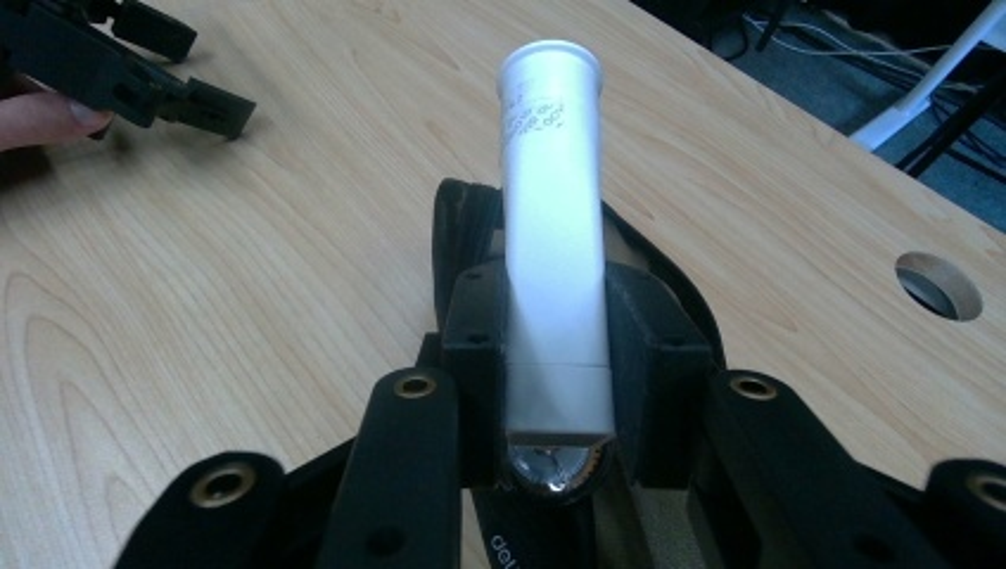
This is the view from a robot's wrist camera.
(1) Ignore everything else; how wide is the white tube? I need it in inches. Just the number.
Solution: 0.7
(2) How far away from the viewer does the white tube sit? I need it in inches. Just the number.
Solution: 4.0
